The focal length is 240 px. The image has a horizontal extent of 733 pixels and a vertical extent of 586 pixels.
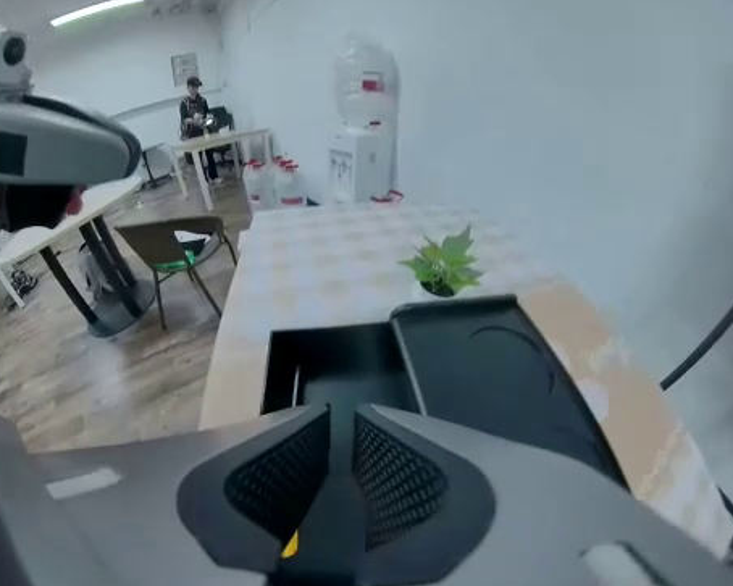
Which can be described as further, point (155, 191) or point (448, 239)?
point (155, 191)

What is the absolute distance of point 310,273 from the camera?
15.04 inches

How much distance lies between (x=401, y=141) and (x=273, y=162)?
1.294 metres

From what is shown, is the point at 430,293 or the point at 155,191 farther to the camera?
the point at 155,191

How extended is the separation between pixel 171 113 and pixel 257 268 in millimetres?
4541

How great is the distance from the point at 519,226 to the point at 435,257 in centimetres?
87.2

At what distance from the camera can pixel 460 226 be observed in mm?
520

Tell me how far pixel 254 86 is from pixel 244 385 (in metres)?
3.400

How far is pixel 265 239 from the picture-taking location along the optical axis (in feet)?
1.492

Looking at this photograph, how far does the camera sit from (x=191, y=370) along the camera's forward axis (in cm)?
97.4

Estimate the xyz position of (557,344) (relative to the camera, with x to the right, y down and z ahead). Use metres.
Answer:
(0.258, 0.070, 0.284)

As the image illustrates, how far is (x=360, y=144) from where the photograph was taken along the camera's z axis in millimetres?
1142

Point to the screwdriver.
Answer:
[293,543]

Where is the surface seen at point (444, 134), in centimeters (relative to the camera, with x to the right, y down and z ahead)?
(37.3, -73.2, 99.9)

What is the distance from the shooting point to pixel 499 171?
890 mm

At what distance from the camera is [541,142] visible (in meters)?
0.707

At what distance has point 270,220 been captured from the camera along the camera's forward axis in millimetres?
520

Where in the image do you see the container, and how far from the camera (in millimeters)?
(496,372), 179 millimeters

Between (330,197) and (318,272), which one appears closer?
(318,272)
